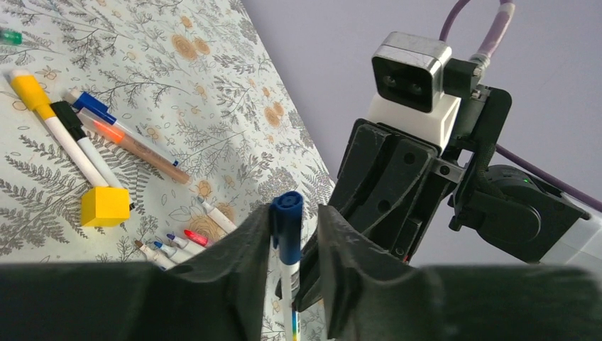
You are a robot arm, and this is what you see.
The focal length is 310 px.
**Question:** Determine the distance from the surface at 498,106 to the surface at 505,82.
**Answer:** ~35.4 cm

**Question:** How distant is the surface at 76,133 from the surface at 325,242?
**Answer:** ~25.3 cm

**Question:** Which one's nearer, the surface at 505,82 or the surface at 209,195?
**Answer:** the surface at 209,195

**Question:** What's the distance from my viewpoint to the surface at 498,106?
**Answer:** ~23.6 cm

